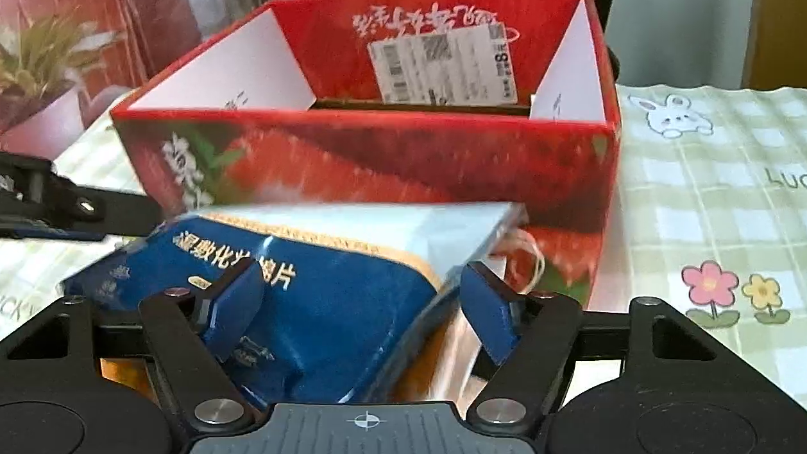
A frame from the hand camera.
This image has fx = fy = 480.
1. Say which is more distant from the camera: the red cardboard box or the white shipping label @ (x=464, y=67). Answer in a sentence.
Between the white shipping label @ (x=464, y=67) and the red cardboard box, the one that lies farther from the camera is the white shipping label.
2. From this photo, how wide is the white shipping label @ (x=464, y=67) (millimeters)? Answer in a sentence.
The white shipping label @ (x=464, y=67) has a width of 68 mm.
